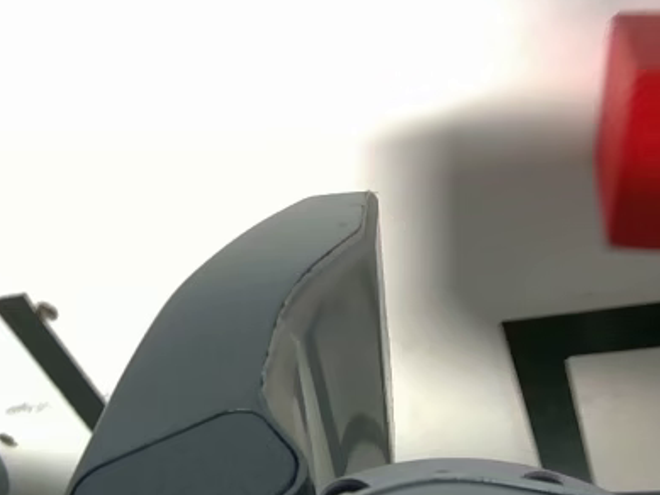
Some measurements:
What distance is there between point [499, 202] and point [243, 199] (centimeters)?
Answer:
I'd say 7.8 cm.
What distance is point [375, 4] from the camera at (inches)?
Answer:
The depth is 6.5 in.
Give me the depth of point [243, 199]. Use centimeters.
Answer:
Approximately 20.7 cm.
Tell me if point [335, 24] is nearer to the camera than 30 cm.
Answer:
Yes
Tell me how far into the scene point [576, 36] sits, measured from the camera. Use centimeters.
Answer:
It's 15.6 cm away.
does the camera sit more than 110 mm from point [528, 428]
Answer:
Yes
